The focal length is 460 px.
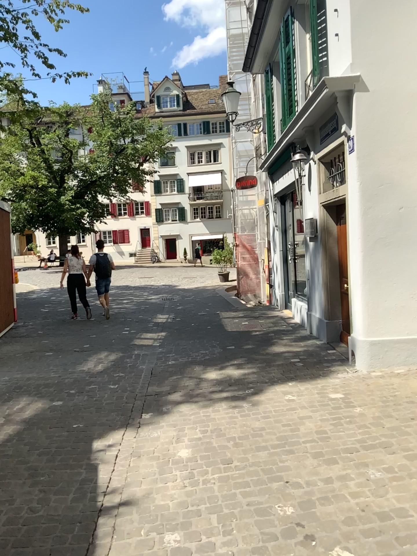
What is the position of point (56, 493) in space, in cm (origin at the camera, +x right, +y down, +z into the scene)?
(-94, 133, 281)

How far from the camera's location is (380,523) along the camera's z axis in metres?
2.23

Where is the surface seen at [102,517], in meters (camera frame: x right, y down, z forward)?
(-0.60, 1.34, 2.55)

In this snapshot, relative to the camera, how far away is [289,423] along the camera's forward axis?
3520 millimetres

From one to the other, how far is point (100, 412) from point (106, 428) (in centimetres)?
37

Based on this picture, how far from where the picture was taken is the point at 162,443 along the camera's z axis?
11.2 feet

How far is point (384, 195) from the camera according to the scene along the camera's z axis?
478 centimetres

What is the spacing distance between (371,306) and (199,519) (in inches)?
124

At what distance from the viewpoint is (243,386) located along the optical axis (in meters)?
4.57

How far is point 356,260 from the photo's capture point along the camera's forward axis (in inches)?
193

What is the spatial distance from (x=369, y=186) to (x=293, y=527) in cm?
358

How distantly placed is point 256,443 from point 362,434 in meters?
0.74

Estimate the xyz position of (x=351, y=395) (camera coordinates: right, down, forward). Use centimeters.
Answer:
(125, 104, 401)

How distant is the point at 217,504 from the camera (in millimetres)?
2537

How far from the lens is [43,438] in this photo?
3.60 metres

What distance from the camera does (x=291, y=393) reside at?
4.22 metres
